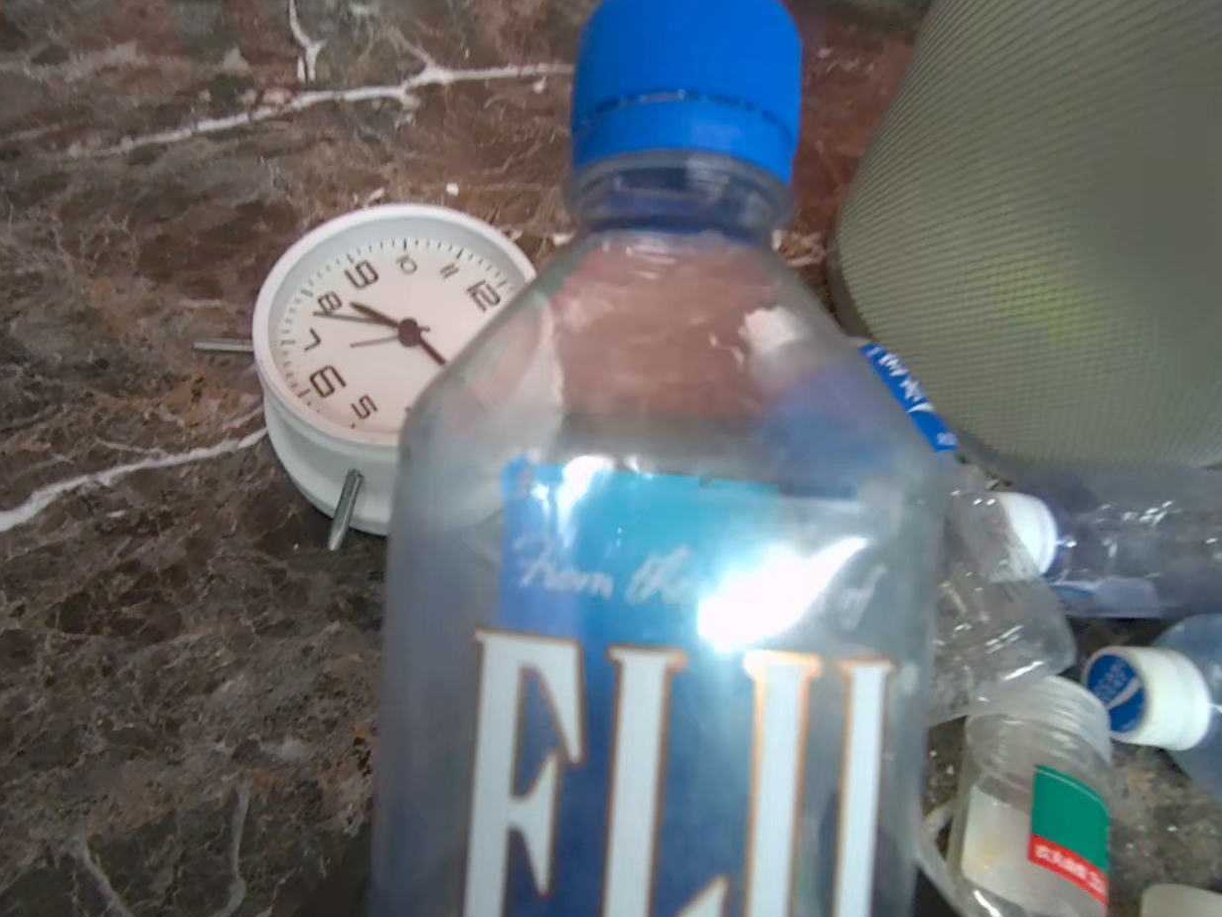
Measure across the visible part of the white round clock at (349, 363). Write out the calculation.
Physical size ≈ 10.8 cm
Edge pixels: (287, 472), (440, 207)
Apparent size = √((440 − 287)² + (472 − 207)²) = 306 px
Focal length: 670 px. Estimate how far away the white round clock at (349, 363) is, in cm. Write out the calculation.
Depth = focal length × physical size / apparent size = 670 × 10.8 / 306 = 23.6 cm
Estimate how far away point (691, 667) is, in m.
0.057
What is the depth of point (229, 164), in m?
0.324
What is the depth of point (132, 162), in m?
0.316
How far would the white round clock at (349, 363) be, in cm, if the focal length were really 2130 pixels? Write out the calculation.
Depth = focal length × physical size / apparent size = 2130 × 10.8 / 306 = 75.2 cm
